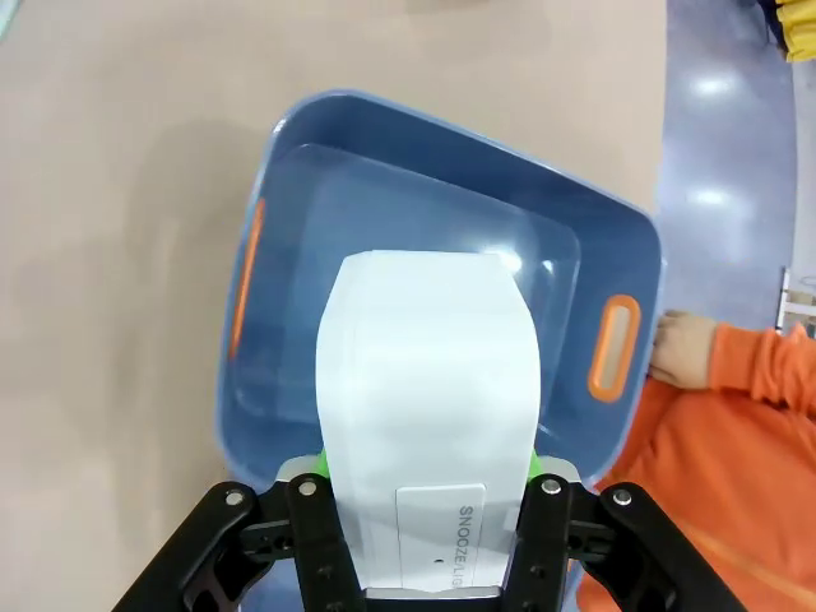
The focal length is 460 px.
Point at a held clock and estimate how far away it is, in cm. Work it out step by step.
Pixel: (427, 384)
Edges: (319, 422), (536, 422)
Apparent size = 536 - 319 = 217 px
Actual size ≈ 4.4 cm
Distance = focal length × actual size / apparent size = 460 × 4.4 / 217 = 9.3 cm
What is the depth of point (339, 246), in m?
0.303
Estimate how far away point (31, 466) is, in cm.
24.0
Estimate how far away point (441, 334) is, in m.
0.087
